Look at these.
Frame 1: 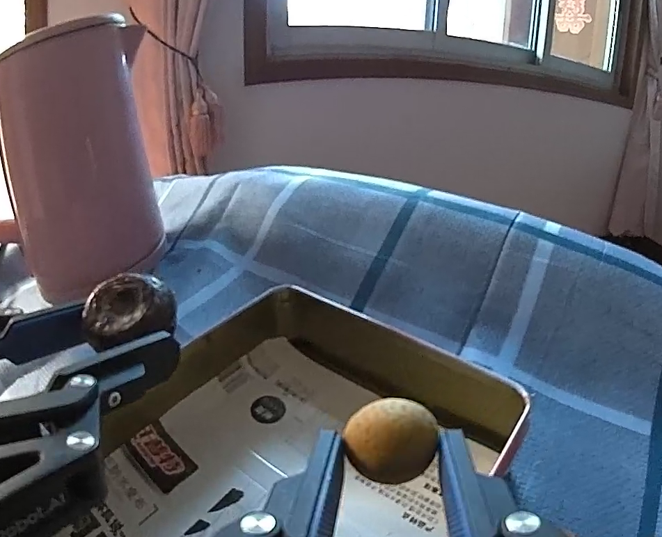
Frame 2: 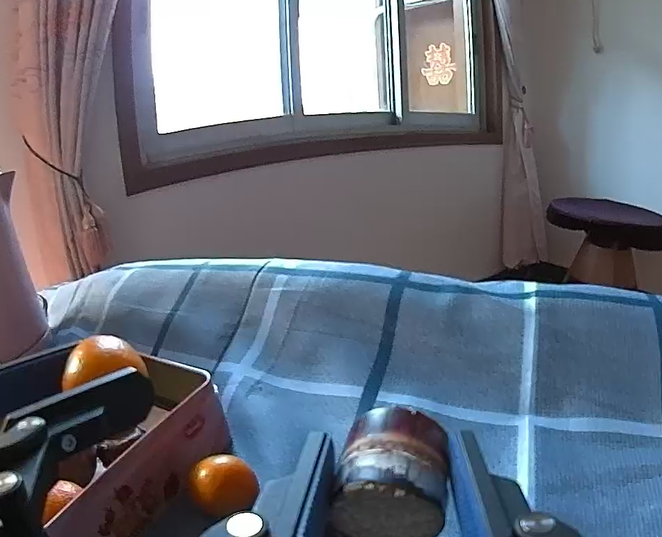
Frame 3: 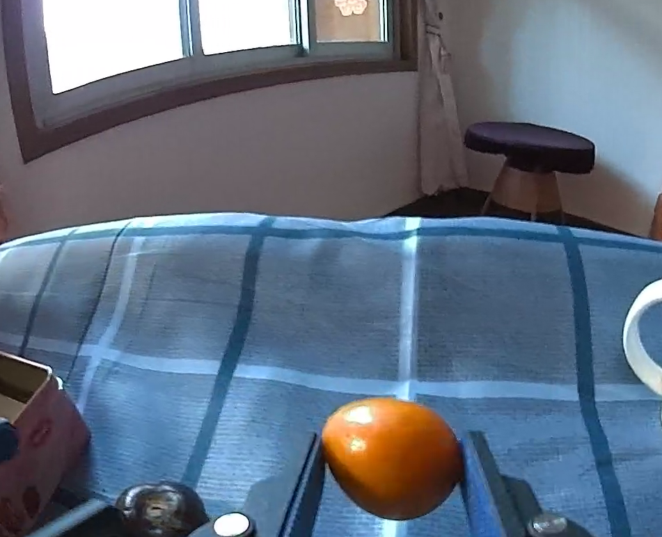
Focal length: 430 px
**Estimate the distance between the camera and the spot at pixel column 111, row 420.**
~22.2 cm

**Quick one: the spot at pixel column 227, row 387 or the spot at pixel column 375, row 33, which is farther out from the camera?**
the spot at pixel column 375, row 33

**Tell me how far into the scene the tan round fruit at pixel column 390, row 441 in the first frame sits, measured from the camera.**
~10.5 cm

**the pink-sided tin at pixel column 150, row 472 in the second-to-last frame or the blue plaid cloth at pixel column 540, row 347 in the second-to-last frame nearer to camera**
the pink-sided tin

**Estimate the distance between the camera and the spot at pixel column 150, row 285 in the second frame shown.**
~42.8 cm

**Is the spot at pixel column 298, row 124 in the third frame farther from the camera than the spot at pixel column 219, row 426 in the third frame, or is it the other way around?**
the spot at pixel column 298, row 124 in the third frame

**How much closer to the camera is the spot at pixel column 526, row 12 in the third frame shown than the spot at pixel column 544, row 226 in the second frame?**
42.4 cm

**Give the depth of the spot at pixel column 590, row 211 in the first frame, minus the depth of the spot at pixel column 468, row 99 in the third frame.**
-37.1 cm

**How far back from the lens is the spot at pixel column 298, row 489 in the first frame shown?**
~8.5 cm

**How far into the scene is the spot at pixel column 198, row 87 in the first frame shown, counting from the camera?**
~87.6 cm

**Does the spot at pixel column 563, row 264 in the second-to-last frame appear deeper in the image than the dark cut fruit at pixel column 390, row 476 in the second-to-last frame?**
yes

